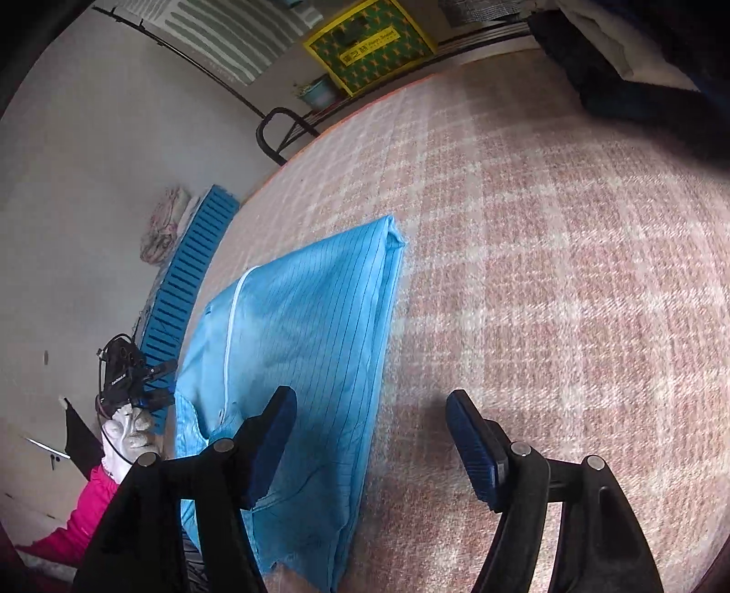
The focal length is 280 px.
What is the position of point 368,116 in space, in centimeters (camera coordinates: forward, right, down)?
(36.7, 0.4, -32.1)

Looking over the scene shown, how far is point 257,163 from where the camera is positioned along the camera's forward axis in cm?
161.6

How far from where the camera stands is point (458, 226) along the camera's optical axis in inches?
7.17

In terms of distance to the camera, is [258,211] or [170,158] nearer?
[258,211]

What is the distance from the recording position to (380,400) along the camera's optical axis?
163 millimetres

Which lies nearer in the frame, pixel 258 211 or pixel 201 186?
pixel 258 211

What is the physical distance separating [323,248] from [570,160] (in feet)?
0.657

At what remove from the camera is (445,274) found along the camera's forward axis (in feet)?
0.569

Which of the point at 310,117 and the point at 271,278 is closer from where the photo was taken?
the point at 271,278

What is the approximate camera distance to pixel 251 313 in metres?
0.235

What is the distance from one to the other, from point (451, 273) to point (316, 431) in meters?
0.126

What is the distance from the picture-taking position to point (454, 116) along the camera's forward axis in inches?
9.33

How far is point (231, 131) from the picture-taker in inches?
52.47

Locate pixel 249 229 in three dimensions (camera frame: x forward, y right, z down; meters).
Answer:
(0.509, -0.232, -0.177)

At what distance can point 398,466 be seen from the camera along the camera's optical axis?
0.139 metres

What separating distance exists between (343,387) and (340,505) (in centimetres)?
6.9

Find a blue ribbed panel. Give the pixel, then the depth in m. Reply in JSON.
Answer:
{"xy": [187, 292], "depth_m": 1.655}

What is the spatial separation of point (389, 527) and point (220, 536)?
11.6 cm

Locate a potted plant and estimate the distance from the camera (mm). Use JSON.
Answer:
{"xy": [317, 93], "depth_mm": 755}
